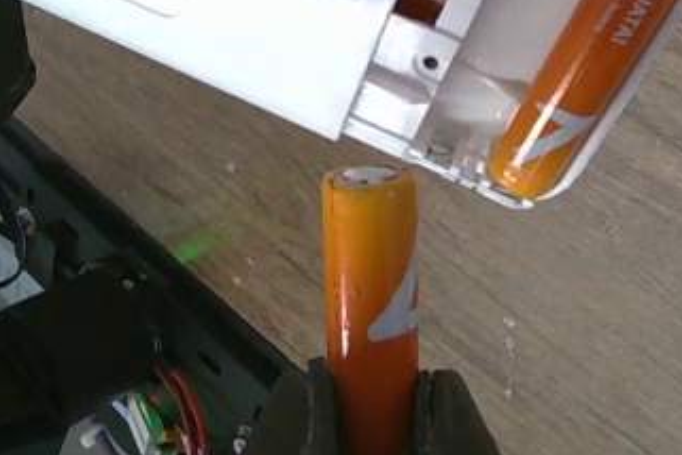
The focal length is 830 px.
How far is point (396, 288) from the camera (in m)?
0.09
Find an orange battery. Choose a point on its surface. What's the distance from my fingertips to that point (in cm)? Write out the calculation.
Where the fingertips would meet: pixel (411, 420), depth ≈ 9.5 cm
Orange battery: pixel (617, 20), depth ≈ 10.4 cm
Forward = object depth - fingertip depth = 10.4 - 9.5 = 0.9 cm
Right of the fingertips ≈ 2.6 cm
Down from the fingertips ≈ -4.7 cm
Total distance = √(forward² + right² + down²) = √(0.9² + 2.6² + (-4.7)²) = 5.4 cm
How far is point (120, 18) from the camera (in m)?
0.12
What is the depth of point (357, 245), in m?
0.08
